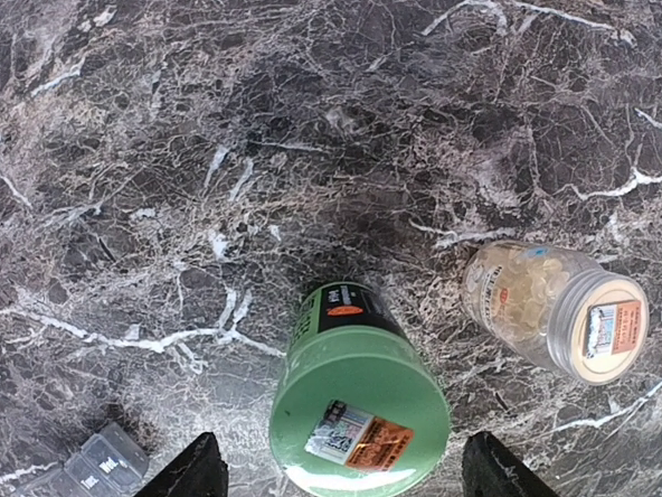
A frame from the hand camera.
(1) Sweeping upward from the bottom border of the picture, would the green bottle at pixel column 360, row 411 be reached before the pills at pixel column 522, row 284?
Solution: yes
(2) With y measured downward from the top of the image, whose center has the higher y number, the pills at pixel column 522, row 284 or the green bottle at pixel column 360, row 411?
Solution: the green bottle
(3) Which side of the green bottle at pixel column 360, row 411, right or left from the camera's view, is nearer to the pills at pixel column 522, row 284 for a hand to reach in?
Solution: right
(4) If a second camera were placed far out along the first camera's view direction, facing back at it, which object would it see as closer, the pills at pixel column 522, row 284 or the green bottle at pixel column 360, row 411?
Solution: the pills
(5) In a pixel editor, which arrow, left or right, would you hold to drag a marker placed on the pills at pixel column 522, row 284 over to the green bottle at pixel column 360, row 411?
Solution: left
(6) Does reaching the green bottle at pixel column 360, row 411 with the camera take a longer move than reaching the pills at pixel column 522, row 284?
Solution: no
